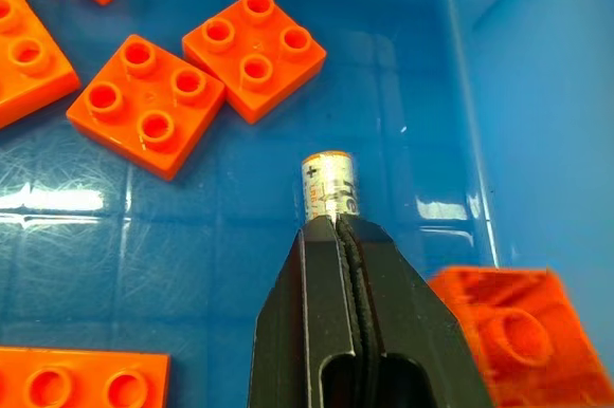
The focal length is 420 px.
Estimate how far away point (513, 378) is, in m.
0.086
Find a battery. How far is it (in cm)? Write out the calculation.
Pixel: (329, 187)
Edge pixels: (303, 188), (355, 183)
Span in pixels = √((355 - 303)² + (188 - 183)²) = 52 px
Real span ≈ 1.4 cm
Distance from the camera = focal length × real span / span in pixels = 420 × 1.4 / 52 = 11.3 cm
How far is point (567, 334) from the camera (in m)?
0.085
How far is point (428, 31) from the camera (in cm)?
15.2
